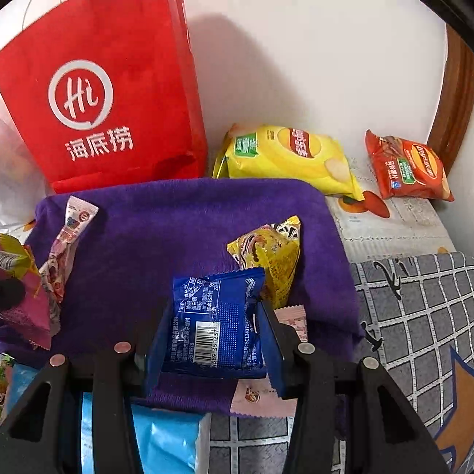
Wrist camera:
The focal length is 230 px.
Prompt: To lose sight of the pale pink packet @ (x=55, y=272) as quickly as possible by panning, which way should the camera go, left or right?
Response: right

Prompt: Would the purple towel @ (x=150, y=234) mostly fit inside a crop of the image's left half?
Response: yes

Prompt: If the blue packet @ (x=214, y=340) tows the pale pink packet @ (x=55, y=272) behind it, which way is the pair heading in the image, right or left?
Response: right

Prompt: Suppose the image is cut down the middle and the two halves trade places. Would the part of the red Haidilao bag @ (x=97, y=84) then sit in the right-hand half?
Response: yes

